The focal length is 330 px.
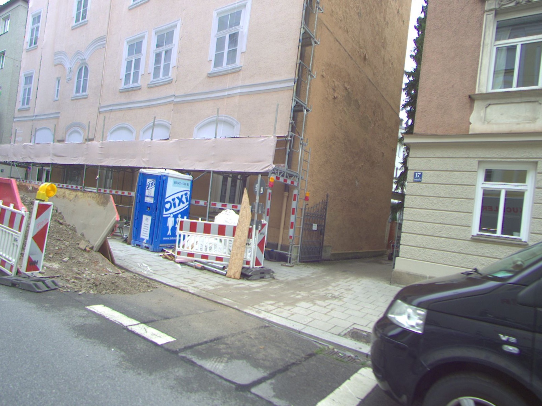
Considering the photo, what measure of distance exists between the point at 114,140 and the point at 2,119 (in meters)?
17.8

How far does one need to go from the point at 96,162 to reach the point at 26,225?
9.21 m

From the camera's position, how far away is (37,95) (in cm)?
1890

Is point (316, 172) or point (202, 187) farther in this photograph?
point (202, 187)

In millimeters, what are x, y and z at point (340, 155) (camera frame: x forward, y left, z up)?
(13031, -2715, 1780)

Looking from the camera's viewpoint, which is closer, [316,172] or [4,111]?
[316,172]

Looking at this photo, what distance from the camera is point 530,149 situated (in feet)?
24.7

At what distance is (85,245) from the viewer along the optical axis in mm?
7093

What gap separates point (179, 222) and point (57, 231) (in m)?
3.41

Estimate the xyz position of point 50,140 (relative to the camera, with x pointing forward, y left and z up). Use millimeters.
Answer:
(17558, 11544, 3110)

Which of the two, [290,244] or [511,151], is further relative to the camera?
[290,244]

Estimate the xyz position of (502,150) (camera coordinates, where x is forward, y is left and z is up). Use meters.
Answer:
(7.79, -5.36, 1.16)

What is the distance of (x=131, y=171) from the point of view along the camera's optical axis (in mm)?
15755

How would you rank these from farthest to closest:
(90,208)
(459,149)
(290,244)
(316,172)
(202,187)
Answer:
(202,187), (316,172), (290,244), (459,149), (90,208)

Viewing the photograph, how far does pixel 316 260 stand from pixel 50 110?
1601cm

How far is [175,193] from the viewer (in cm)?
969

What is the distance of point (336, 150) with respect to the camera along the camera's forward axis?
41.4 feet

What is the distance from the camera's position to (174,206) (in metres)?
9.69

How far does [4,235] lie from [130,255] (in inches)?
130

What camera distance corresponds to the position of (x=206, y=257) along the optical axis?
8132mm

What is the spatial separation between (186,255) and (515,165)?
811 cm

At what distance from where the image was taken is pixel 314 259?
1142 centimetres

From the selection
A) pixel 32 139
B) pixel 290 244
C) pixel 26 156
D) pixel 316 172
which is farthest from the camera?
pixel 32 139
